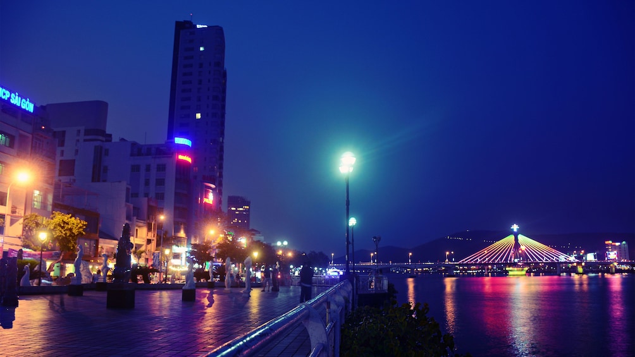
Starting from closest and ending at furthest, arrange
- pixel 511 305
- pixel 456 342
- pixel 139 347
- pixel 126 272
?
pixel 139 347, pixel 126 272, pixel 456 342, pixel 511 305

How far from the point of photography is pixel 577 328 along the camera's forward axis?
1612 inches

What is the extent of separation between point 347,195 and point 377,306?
1521 cm

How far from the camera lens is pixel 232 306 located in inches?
693

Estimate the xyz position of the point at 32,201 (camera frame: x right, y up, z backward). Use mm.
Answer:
(-24456, -2009, -43062)

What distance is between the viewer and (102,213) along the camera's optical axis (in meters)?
62.4

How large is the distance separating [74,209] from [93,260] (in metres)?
5.56

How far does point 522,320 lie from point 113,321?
42.4m

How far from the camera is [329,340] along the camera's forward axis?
196 inches

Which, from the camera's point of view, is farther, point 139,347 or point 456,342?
point 456,342

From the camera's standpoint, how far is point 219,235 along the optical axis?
78.3 meters

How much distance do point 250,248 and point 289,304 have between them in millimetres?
59499

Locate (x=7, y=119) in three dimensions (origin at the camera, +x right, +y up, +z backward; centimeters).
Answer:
(-2524, 484, -4081)

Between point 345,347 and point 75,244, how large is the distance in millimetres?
41931

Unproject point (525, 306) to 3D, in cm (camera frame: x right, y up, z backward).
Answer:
(2473, -1521, -5972)

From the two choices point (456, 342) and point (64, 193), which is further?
point (64, 193)

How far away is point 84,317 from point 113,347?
5489 mm

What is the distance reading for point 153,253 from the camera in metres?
67.2

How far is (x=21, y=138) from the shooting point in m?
42.8

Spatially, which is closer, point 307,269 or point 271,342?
point 271,342

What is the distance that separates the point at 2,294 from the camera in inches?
669

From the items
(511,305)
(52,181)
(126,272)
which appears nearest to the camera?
(126,272)

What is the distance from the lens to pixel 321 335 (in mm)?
3912
